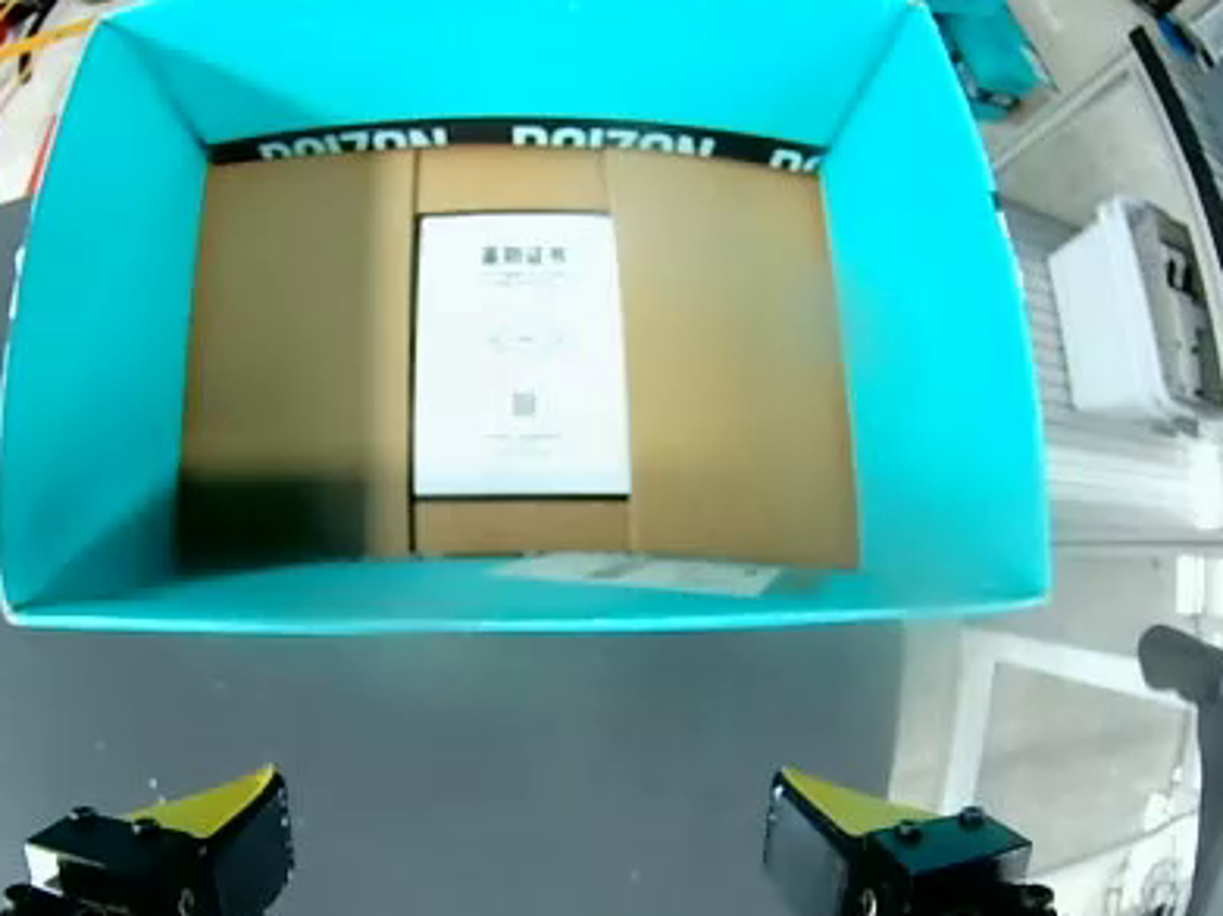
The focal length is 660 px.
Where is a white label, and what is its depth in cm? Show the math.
Location: (517, 361)
Edges: (414, 356), (624, 356)
Span in the image = 624 - 414 = 210 px
Physical span ≈ 11.4 cm
Depth = focal length × physical span / span in the image = 660 × 11.4 / 210 = 35.8 cm
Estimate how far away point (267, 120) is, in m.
0.299
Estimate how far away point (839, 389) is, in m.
0.347
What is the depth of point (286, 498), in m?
0.345
